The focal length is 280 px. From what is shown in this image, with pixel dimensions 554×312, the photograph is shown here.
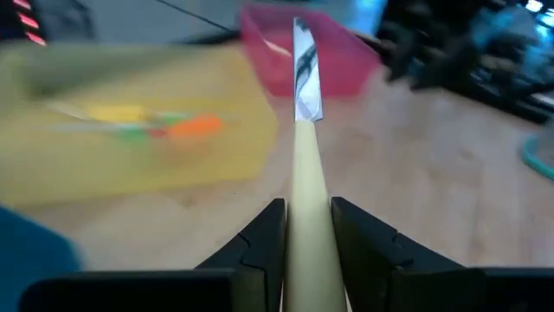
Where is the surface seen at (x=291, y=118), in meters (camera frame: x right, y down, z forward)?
(0.017, -0.058, 0.403)

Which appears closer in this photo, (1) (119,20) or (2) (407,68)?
(2) (407,68)

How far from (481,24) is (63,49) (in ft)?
1.61

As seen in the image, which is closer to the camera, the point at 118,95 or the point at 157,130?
the point at 157,130

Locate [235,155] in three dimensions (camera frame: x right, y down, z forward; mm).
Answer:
(-42, -3, 271)

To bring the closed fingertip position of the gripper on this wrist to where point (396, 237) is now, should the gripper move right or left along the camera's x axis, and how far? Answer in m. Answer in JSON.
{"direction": "right", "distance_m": 0.020}

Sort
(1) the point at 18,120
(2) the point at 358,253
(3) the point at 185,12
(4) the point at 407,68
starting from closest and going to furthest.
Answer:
(2) the point at 358,253 → (1) the point at 18,120 → (4) the point at 407,68 → (3) the point at 185,12

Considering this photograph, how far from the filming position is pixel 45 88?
1.095ft

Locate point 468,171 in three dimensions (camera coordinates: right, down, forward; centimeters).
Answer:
(25.5, 1.6, 37.4)

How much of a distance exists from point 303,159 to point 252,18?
547 millimetres

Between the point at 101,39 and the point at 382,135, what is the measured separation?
2.80 metres

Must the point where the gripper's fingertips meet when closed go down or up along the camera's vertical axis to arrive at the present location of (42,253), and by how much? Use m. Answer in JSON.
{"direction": "down", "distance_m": 0.037}

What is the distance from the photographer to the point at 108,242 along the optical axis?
0.22 m

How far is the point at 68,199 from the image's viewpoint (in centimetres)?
24.2

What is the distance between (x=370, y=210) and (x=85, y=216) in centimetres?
26.8

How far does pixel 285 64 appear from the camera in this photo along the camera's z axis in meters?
0.40

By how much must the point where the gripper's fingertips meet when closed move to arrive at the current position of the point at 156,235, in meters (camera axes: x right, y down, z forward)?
(-0.114, 0.045, 0.125)

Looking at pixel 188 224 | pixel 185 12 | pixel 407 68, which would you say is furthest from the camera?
pixel 185 12

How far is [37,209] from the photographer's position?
236 millimetres

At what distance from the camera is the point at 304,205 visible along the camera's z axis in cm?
10.2

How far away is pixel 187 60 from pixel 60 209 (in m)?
0.23

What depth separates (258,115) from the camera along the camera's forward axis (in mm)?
307

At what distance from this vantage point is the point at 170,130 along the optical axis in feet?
0.99

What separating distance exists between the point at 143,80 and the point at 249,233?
366 millimetres

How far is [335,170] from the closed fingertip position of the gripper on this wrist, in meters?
0.23

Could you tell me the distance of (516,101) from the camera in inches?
20.40

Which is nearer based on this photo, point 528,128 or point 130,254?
point 130,254
